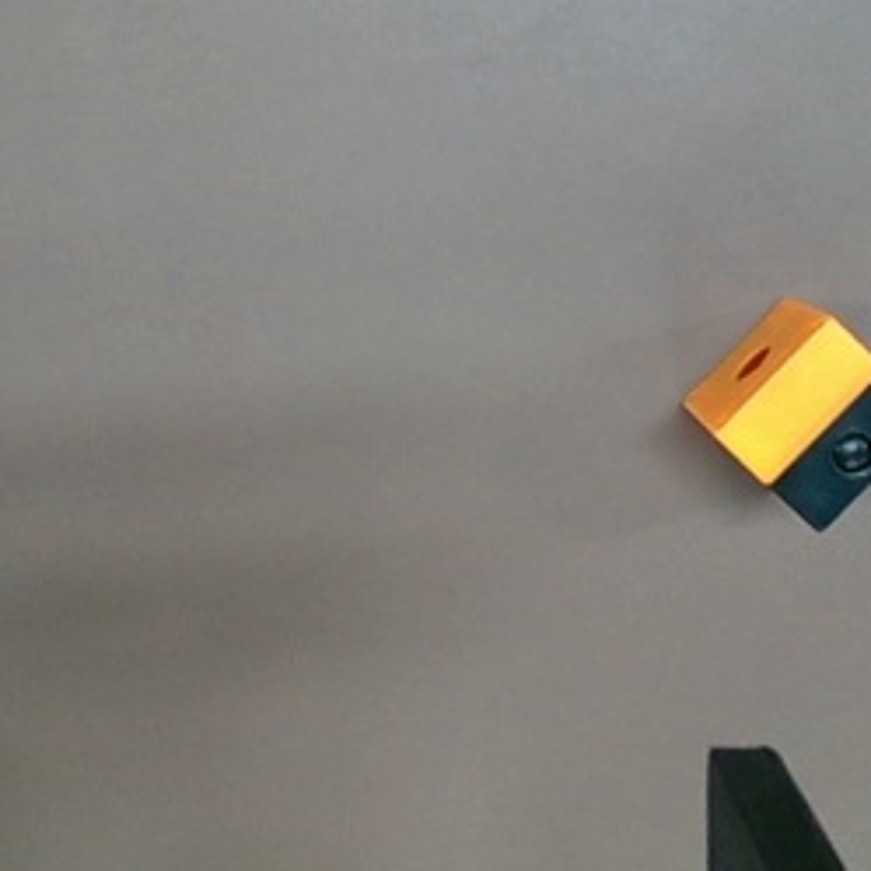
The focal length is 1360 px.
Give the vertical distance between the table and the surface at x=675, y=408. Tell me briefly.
Measured up from the table, the surface at x=675, y=408 is at 0 cm.

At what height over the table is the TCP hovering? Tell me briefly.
To bring its tips level with the table, the hand must descend 48 cm.

